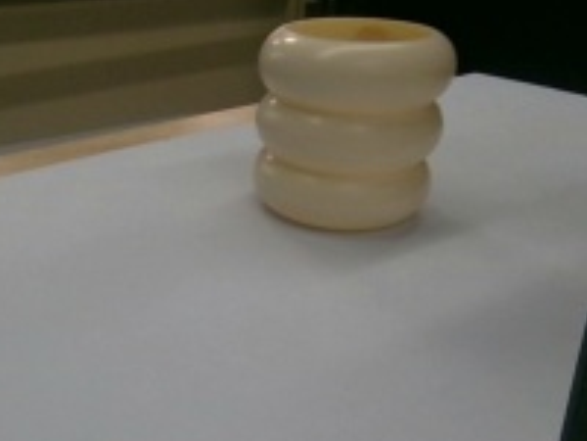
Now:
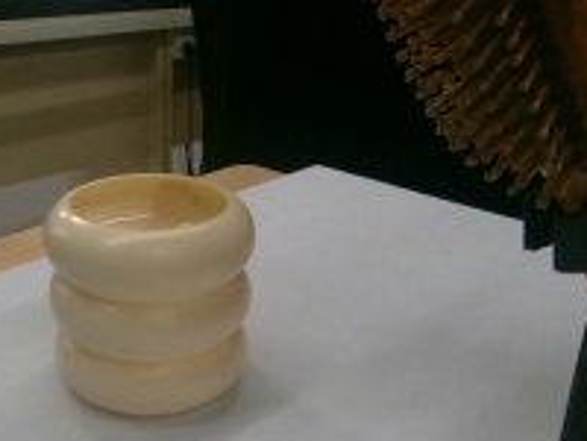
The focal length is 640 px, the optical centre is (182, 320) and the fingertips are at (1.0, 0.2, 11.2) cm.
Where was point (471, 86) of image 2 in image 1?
out of view
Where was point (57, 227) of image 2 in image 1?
[271, 52]
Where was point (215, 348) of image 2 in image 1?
[404, 170]
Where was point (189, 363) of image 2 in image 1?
[379, 180]
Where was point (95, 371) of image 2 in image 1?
[292, 184]
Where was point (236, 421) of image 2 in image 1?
[420, 240]
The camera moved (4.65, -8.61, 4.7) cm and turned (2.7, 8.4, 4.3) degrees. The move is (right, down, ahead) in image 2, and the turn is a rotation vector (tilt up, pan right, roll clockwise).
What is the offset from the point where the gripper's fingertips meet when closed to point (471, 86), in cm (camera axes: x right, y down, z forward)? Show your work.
Match in image 1: out of view, so can't triangulate
Depth by eye ≈ 19.4 cm
Right of the camera = (x - centre x) * depth / focal length = (471 - 182) * 19.4 / 640 = 8.8 cm
Down from the camera = (y - centre y) * depth / focal length = (86 - 320) * 19.4 / 640 = -7.1 cm
From the fingertips = (right, down, depth) - fingertips = (8.8, -7.1, 19.4) - (1.0, 0.2, 11.2) = (7.8, -7.3, 8.2) cm
Between the fingers? no
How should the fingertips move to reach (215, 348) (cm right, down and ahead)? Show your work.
Match in image 1: (404, 170)
Lens distortion: small
Without the rotation = (404, 170) rotated by (-2.7, -8.4, -4.3) degrees = (292, 194)
Parallax in y = 194 - 348 = -154 px
Pixels from centre = 194 - 320 = -126 px
Depth = (focal length * move down - pixels from centre * move ahead) / parallax = (640 * (-8.61) - (-126) * 4.7) / (-154) = (-5510.4 - (-592.2)) / (-154) = -4918.2 / (-154) = 31.9 cm
Right of the camera = (x - centre x) * depth / focal length = (215 - 182) * 31.9 / 640 = 1.6 cm
Down from the camera = (y - centre y) * depth / focal length = (348 - 320) * 31.9 / 640 = 1.4 cm
From the fingertips = (right, down, depth) - fingertips = (1.6, 1.4, 31.9) - (1.0, 0.2, 11.2) = (0.6, 1.2, 20.7) cm
Between the fingers? no
